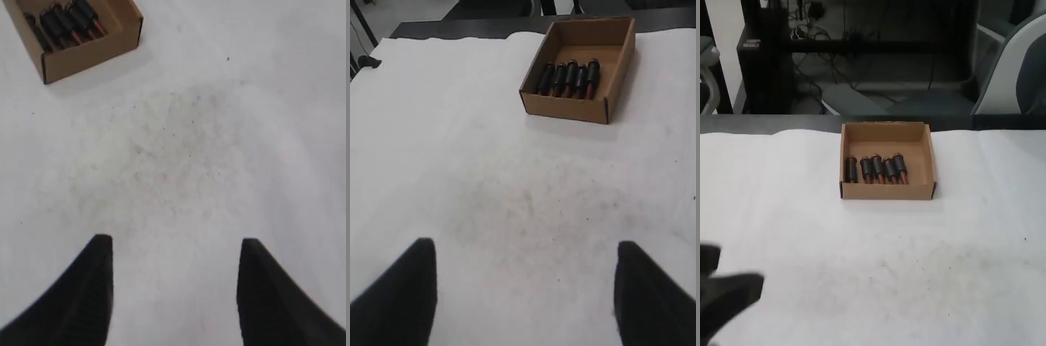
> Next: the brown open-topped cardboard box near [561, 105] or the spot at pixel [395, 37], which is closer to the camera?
The brown open-topped cardboard box near [561, 105] is nearer the lens.
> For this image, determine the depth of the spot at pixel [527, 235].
Roughly 386 mm.
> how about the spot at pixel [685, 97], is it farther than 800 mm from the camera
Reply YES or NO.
NO
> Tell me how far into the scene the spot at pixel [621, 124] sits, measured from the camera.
Looks like 441 mm.
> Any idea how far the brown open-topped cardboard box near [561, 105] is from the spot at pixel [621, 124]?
81 mm or so.
